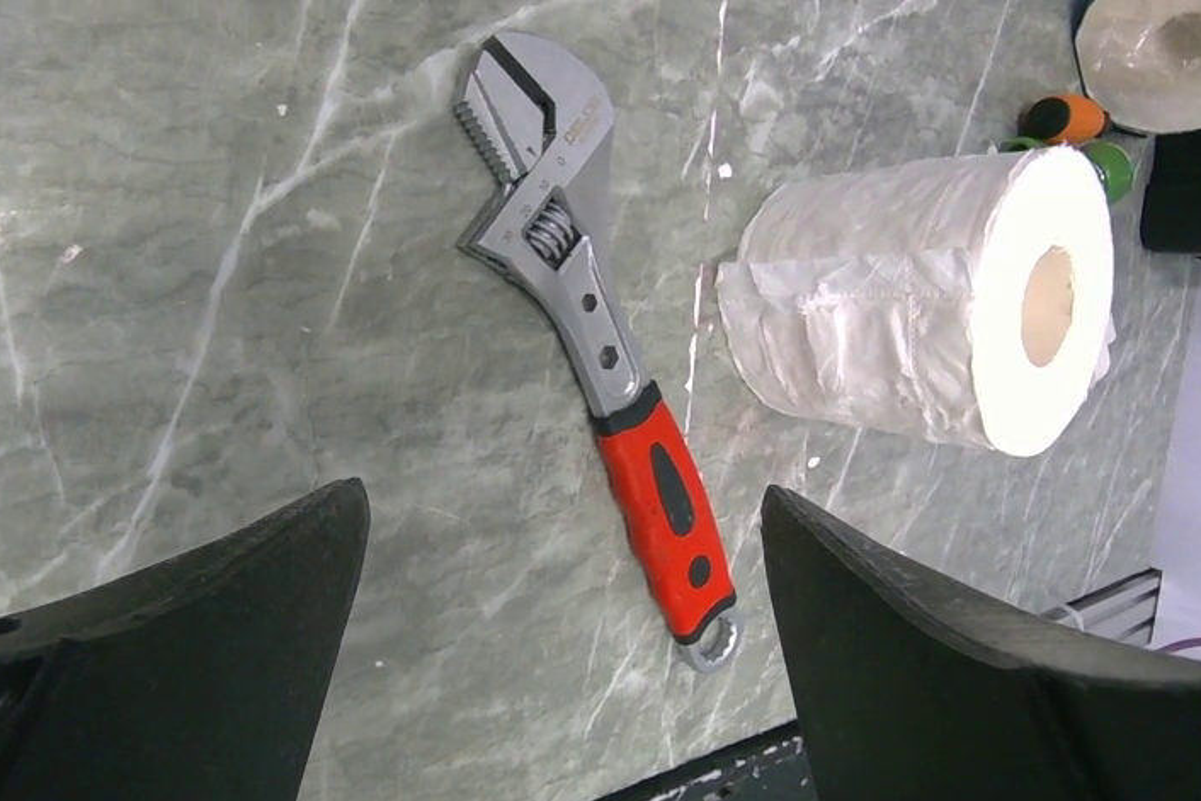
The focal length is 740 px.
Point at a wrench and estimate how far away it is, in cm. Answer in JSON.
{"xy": [531, 106], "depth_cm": 21.8}
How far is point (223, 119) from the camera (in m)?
0.185
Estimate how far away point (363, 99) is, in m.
0.204
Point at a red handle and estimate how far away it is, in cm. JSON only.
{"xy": [655, 480], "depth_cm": 26.9}
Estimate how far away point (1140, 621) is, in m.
0.674
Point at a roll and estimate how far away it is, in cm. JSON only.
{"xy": [916, 284], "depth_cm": 22.9}
